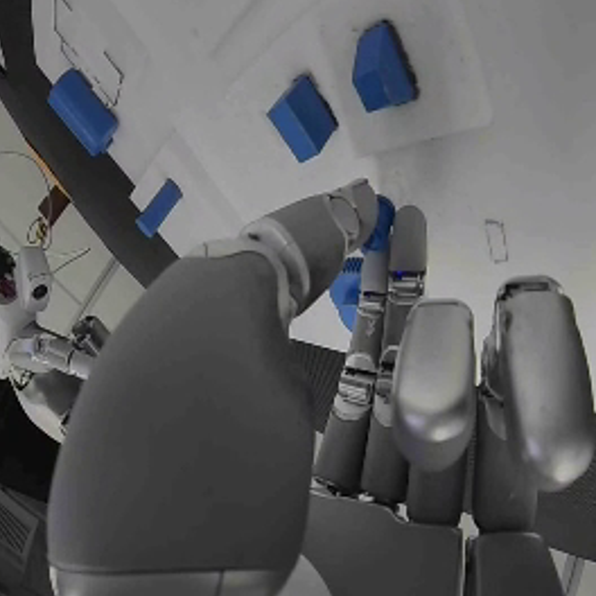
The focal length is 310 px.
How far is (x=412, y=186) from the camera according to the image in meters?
0.123

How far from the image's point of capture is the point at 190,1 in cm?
10.9

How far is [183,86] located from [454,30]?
0.142m

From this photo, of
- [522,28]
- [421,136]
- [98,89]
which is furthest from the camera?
[98,89]

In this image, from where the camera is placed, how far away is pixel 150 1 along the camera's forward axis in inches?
4.68

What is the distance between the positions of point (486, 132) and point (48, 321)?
1875mm

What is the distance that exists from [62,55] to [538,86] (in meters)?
0.313

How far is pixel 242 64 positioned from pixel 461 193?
0.340 feet

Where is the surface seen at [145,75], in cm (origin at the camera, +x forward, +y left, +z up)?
(16.3, 9.7, 11.4)

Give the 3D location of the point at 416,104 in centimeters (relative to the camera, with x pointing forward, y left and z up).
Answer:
(9.0, -3.9, 5.2)

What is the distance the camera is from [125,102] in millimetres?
198

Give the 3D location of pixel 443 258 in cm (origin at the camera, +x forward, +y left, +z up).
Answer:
(14.0, -7.2, 1.6)

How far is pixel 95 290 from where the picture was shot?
155.4cm

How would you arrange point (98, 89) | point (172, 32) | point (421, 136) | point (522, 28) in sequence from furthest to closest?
point (98, 89)
point (172, 32)
point (421, 136)
point (522, 28)

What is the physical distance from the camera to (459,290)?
14.8 centimetres

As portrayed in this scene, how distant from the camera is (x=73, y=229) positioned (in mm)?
1346

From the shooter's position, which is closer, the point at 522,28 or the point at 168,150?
the point at 522,28

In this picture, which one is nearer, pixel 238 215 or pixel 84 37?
pixel 84 37

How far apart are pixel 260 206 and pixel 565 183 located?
16.8 cm

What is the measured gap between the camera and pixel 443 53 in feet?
0.245

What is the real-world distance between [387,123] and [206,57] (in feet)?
0.303

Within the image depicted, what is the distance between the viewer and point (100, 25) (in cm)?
12.7
